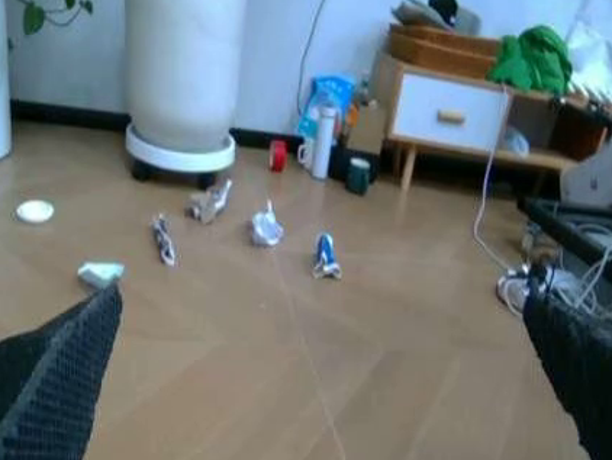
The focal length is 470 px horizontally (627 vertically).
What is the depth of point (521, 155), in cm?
203.5
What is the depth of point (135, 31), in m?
1.497
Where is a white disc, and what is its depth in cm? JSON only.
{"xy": [35, 211], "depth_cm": 131.3}
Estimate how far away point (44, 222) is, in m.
1.314
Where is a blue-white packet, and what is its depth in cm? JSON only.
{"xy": [324, 254], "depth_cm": 134.2}
